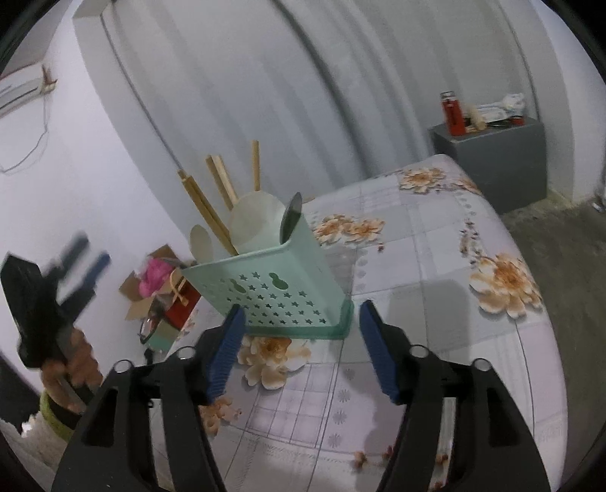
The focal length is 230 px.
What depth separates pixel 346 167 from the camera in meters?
1.055

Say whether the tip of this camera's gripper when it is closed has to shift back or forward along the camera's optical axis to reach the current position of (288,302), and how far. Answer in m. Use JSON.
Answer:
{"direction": "forward", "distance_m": 0.107}

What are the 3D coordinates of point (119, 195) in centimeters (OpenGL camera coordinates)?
(-109.2, 32.6, -106.4)

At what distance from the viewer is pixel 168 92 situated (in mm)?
935

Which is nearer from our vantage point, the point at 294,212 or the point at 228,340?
the point at 228,340

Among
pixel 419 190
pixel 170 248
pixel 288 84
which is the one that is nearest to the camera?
pixel 419 190

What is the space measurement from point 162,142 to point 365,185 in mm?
1246

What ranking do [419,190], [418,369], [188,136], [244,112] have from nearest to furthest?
[418,369] < [419,190] < [244,112] < [188,136]

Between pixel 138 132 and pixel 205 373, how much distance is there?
4.740ft

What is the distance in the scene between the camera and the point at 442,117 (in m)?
0.832

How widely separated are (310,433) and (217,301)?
0.199 m

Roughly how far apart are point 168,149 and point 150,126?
20.2cm

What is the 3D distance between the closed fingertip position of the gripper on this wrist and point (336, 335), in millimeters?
144

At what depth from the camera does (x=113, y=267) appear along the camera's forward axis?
1187 mm

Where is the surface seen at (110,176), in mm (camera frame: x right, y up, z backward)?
(-1132, 433, -987)

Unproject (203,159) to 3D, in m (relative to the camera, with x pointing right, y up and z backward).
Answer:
(-0.558, 0.520, -1.188)

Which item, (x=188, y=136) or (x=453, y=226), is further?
(x=188, y=136)

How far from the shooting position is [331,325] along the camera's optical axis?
246 mm

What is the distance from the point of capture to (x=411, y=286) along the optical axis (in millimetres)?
260

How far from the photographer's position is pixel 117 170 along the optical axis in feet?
3.154

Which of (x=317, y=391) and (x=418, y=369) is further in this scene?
(x=317, y=391)

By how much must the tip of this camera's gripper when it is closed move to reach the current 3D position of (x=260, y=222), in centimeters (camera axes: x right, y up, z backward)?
(-4.0, 6.3, -9.6)

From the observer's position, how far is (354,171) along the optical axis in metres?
1.058

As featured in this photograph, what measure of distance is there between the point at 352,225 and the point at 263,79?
0.891 metres

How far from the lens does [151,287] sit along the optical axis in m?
1.158

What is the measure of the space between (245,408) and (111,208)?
1.544m

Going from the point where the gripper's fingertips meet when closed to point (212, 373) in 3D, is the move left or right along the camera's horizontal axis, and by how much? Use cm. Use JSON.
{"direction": "left", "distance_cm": 3.1}
